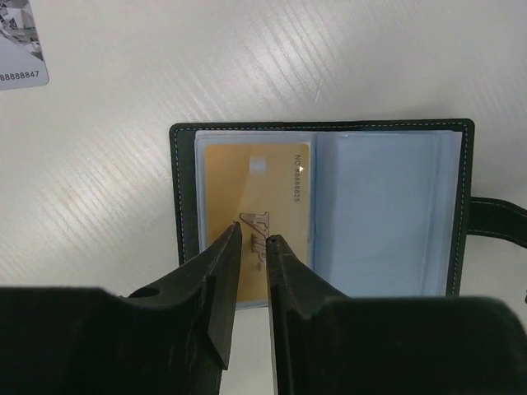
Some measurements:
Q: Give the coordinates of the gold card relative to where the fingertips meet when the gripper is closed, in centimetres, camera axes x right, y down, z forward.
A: 0.2, -2.8, 1.8
